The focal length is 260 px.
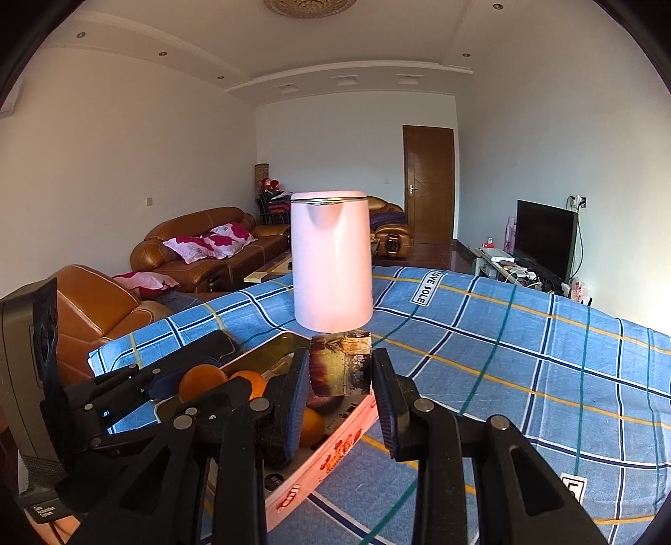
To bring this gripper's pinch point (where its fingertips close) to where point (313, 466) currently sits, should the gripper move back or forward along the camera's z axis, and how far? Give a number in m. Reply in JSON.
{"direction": "forward", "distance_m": 0.028}

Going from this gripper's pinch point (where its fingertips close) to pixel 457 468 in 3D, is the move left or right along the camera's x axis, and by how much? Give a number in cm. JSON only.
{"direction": "right", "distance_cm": 2.9}

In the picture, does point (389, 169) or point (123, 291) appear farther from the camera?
point (389, 169)

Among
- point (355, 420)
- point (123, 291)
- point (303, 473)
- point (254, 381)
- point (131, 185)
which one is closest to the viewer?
point (303, 473)

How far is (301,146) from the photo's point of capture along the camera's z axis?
3.91 meters

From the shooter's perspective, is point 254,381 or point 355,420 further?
point 254,381

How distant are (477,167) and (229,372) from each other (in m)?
3.74

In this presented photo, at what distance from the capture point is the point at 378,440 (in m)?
0.21

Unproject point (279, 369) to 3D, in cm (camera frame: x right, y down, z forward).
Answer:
(-7.6, 10.3, 31.5)

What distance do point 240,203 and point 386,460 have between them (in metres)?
4.11

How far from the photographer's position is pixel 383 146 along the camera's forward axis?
3.75 meters

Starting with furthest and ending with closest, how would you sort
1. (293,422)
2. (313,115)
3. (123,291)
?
(313,115) → (123,291) → (293,422)

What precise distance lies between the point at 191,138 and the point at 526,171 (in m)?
3.73

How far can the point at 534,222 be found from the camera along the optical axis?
1429mm

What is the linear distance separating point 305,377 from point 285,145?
184.18 inches

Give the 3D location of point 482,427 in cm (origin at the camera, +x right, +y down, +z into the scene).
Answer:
(4.7, 4.6, 6.6)

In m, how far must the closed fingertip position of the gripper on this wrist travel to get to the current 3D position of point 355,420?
0.10

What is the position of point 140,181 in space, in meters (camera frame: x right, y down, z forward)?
(-2.002, -1.088, 1.867)

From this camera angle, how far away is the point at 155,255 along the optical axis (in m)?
1.88

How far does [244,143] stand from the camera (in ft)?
11.84

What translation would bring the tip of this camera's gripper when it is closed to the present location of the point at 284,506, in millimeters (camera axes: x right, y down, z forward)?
(-41, 122, 6)

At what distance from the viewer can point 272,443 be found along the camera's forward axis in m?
0.06

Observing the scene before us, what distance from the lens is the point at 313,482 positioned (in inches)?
6.39

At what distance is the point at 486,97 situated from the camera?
208.2cm

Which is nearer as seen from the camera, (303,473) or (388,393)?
(388,393)

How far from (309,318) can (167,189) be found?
2.86 m

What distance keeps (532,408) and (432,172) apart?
4.37 meters
